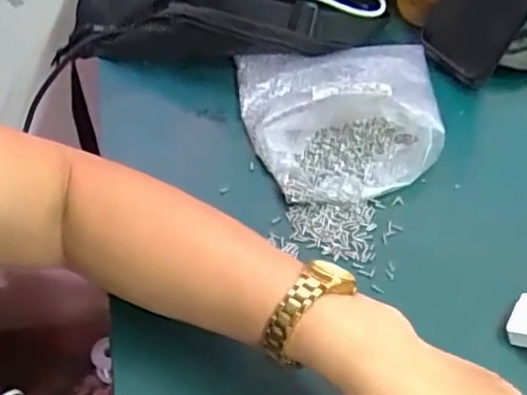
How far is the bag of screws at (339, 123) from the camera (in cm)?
51.0
